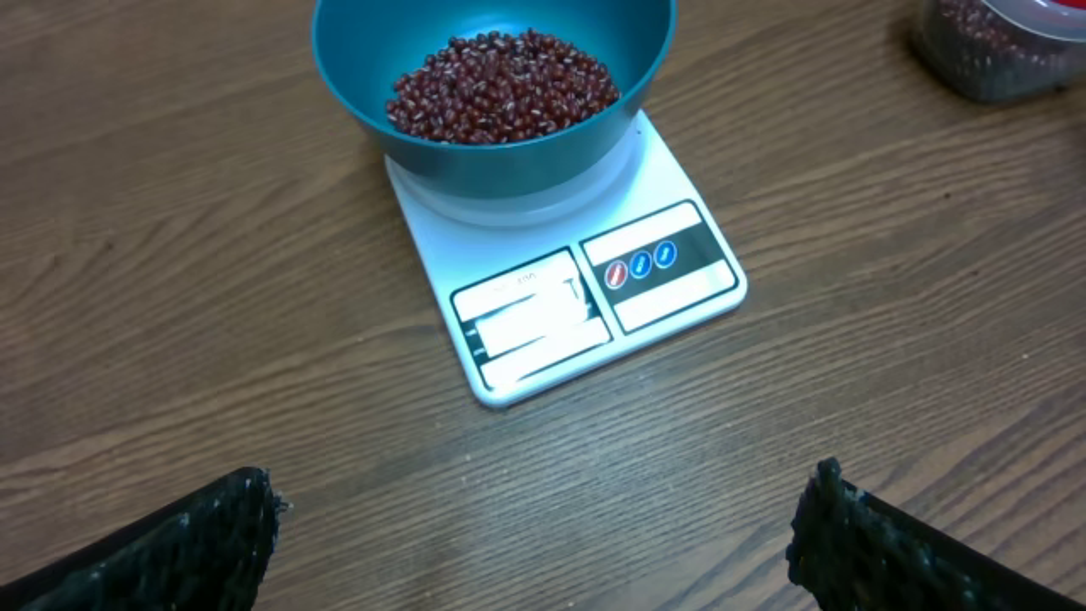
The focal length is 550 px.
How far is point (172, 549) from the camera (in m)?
0.070
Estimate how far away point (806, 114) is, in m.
0.351
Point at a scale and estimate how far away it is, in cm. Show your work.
Pixel: (582, 269)
Opposite edges: (432, 289), (691, 182)
Size in pixels = sqrt((691 - 432)^2 + (289 - 182)^2) = 280 px
Physical size ≈ 15.2 cm
Distance = focal length * physical size / size in pixels = 550 * 15.2 / 280 = 29.9 cm
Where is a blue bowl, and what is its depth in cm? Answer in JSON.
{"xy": [375, 36], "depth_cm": 29.0}
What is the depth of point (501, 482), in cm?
26.5
